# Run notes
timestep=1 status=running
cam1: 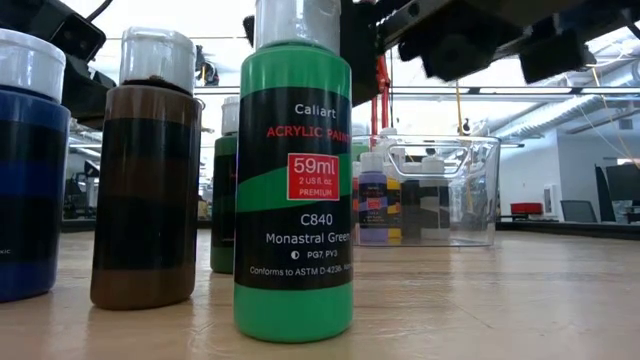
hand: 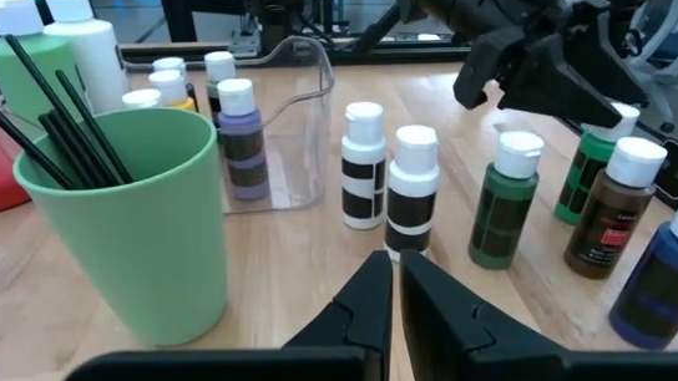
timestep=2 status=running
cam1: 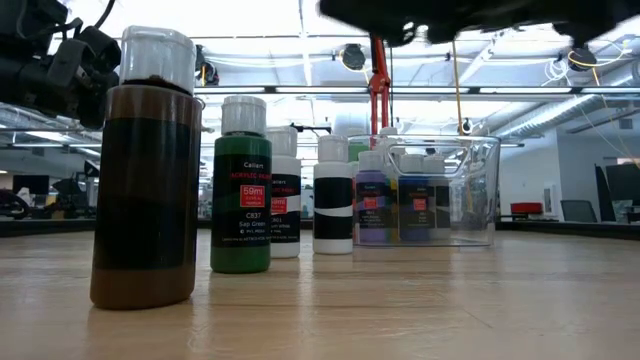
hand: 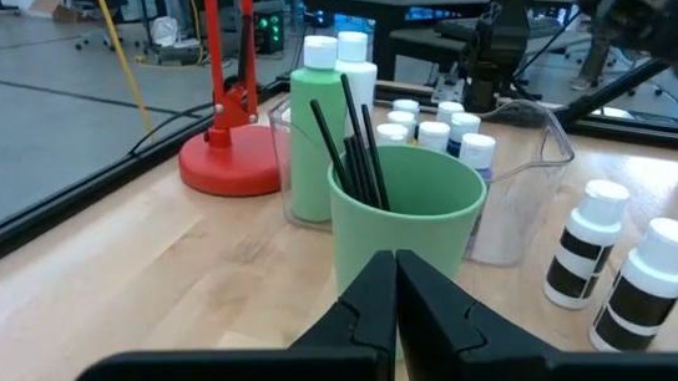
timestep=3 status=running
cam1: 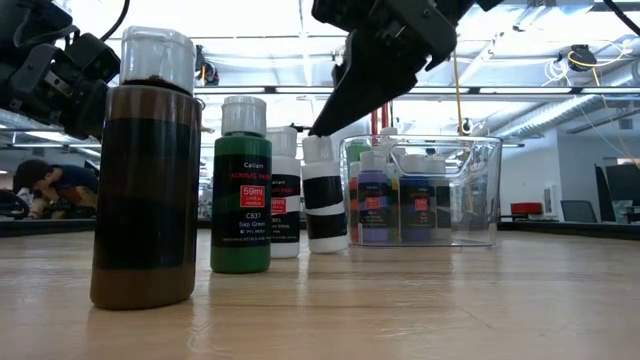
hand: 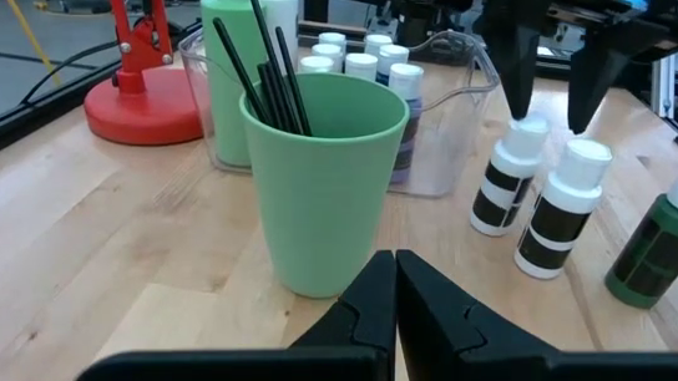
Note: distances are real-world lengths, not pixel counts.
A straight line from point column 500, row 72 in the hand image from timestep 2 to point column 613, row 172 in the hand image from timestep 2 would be 23.7 centimeters long.
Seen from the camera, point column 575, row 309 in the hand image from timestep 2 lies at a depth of 30.6 centimeters.
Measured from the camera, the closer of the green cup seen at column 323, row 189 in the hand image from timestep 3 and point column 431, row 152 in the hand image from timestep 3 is the green cup seen at column 323, row 189 in the hand image from timestep 3.
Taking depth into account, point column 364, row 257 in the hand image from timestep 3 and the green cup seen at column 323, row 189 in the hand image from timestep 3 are 7.5 centimeters apart.
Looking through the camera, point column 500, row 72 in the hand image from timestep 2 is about 65.3 centimeters away.
